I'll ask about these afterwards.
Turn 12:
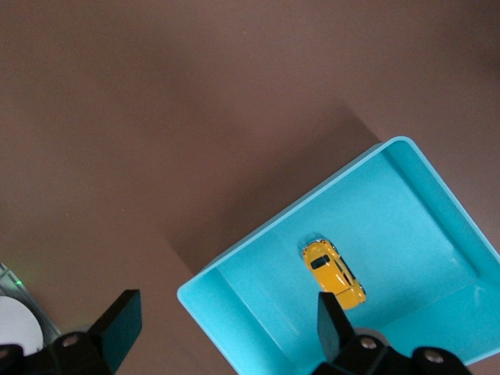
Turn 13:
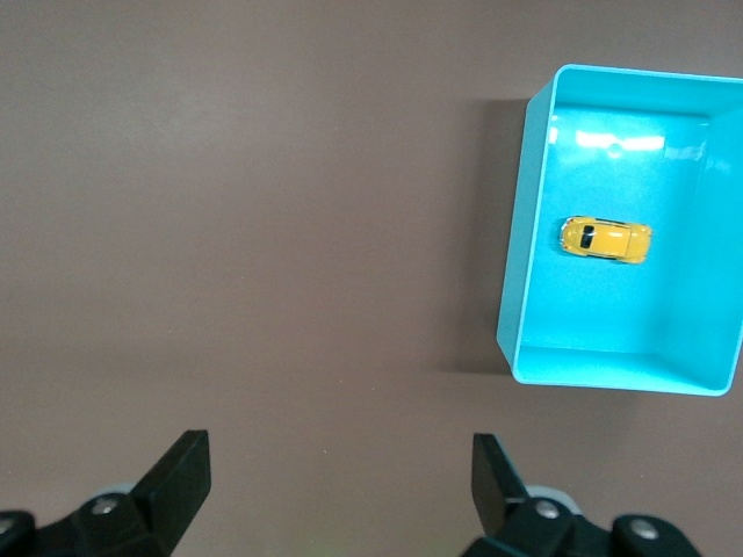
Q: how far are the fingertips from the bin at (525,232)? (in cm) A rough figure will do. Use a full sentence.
The bin at (525,232) sits 37 centimetres from the gripper's fingertips.

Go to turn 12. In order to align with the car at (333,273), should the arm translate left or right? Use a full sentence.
The lateral correction needed for the car at (333,273) is to the right.

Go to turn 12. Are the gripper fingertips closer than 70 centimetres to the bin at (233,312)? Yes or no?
Yes

